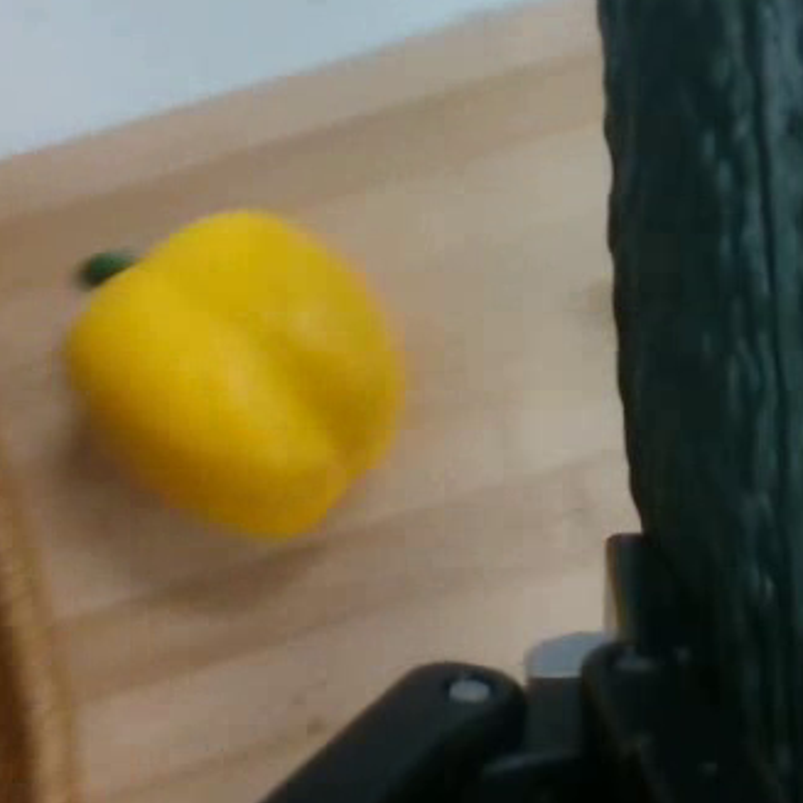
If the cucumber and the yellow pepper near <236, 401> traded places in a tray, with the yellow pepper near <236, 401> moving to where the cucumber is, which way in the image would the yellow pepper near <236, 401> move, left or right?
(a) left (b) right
b
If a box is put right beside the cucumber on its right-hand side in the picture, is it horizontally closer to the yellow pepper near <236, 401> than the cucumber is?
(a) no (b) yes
a
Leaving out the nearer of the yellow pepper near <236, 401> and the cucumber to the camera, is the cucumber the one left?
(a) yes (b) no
b
